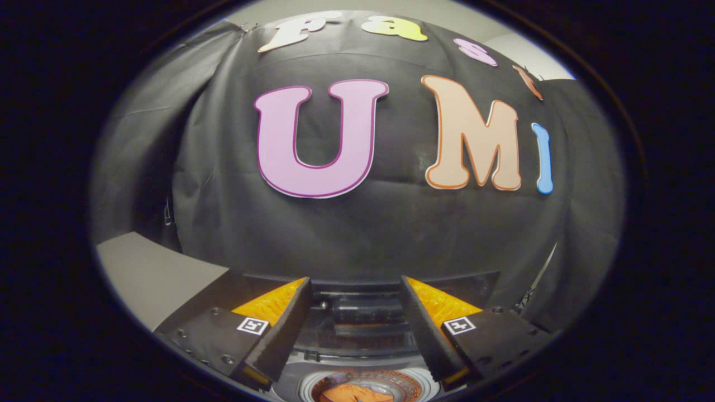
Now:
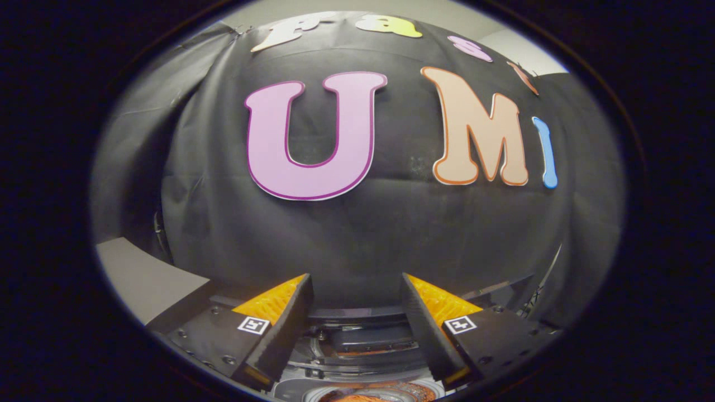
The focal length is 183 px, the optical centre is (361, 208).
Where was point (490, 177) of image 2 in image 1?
[481, 183]
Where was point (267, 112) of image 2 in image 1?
[276, 115]
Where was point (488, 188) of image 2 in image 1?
[480, 192]
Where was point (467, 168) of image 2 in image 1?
[458, 174]
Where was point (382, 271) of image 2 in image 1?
[377, 263]
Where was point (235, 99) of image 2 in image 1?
[243, 99]
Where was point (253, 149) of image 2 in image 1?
[263, 150]
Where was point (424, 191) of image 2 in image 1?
[418, 193]
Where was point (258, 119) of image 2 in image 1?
[268, 121]
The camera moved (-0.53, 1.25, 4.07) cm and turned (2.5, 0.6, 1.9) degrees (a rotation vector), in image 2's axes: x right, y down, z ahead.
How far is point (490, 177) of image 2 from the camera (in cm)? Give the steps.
Match in image 1: (481, 183)
Lens distortion: too large to triangulate
Depth ~ 31.5 cm
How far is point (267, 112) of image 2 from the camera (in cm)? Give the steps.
Match in image 1: (276, 115)
Lens distortion: too large to triangulate
Depth ~ 29.8 cm
